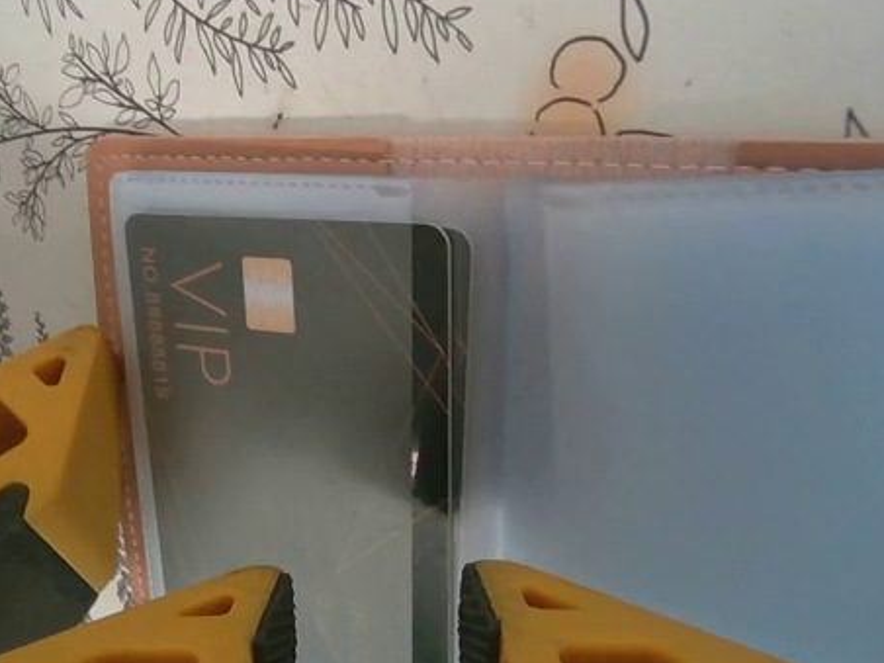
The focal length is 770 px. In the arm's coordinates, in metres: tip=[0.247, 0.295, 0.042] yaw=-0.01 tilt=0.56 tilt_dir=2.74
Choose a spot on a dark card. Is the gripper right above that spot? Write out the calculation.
Dark card: at (284, 442)
Spot straight below the gripper: (446, 530)
Offset right in the image ≈ -0.025 m
Offset up in the image ≈ 0.009 m
Image right, in the arm's axes = (cos(yaw), sin(yaw)) = (cos(-0.01), sin(-0.01)) = (1.000, -0.010)
Image up, in the arm's axes = (-sin(yaw), cos(yaw)) = (0.010, 1.000)
Move = offset right · image right + offset up · image up = -0.025 · (1.000, -0.010) + 0.009 · (0.010, 1.000) = (-0.025, 0.009) m
Target = tip + move = (0.247, 0.295) + (-0.025, 0.009) = (0.222, 0.304) m
Length of the move = √((-0.025)² + 0.009²) = 0.027 m
Lined up (within 0.02 m)? 0.027 ≥ 0.02, so no
